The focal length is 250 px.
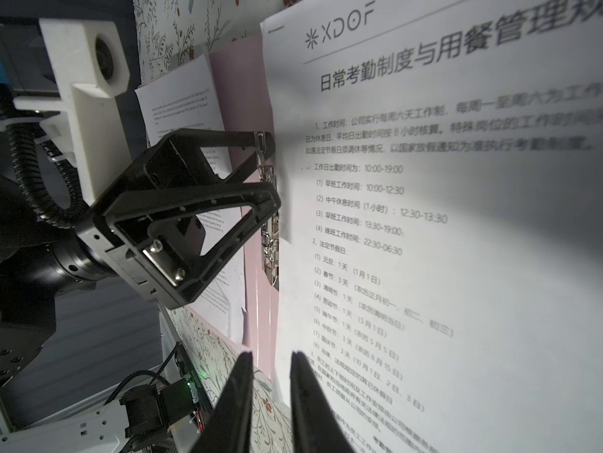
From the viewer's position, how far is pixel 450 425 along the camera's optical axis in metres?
0.14

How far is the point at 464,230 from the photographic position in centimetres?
11.7

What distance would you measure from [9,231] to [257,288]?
18.9 centimetres

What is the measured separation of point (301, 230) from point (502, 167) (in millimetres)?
118

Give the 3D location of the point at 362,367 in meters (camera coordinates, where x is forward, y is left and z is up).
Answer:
(0.174, -0.038, -0.086)

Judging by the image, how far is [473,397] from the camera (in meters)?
0.13

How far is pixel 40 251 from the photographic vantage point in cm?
15.7

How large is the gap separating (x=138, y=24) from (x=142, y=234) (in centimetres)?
52.2

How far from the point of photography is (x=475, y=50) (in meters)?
0.11

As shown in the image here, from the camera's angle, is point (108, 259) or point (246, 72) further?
point (246, 72)

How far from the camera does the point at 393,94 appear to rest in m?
0.13

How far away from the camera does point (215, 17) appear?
24.0 centimetres

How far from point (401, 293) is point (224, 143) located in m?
0.15

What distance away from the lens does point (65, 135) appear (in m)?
0.12

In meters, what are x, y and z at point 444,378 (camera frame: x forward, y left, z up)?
(0.135, -0.069, -0.070)

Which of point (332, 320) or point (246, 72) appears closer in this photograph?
point (332, 320)

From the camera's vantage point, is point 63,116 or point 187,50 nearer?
point 63,116

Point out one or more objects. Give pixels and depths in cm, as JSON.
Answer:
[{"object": "metal clip", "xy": [270, 235], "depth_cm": 21.8}]
